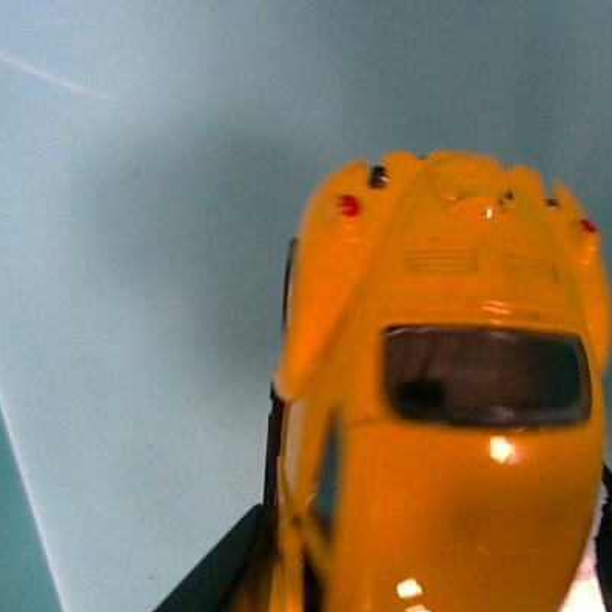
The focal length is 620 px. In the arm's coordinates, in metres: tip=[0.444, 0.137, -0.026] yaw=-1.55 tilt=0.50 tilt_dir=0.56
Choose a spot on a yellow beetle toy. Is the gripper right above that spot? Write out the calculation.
Yellow beetle toy: at (453, 418)
Spot straight below the gripper: (420, 508)
Offset right in the image ≈ 0.008 m
Offset up in the image ≈ 0.020 m
Image right, in the arm's axes = (cos(yaw), sin(yaw)) = (cos(-1.55), sin(-1.55)) = (0.021, -1.000)
Image up, in the arm's axes = (-sin(yaw), cos(yaw)) = (1.000, 0.021)
Move = offset right · image right + offset up · image up = 0.008 · (0.021, -1.000) + 0.020 · (1.000, 0.021) = (0.020, -0.008) m
New position = tip + move = (0.444, 0.137) + (0.020, -0.008) = (0.464, 0.129) m
Distance to move = √(0.020² + (-0.008)²) = 0.022 m
Lined up (within 0.02 m)? 0.022 ≥ 0.02, so no
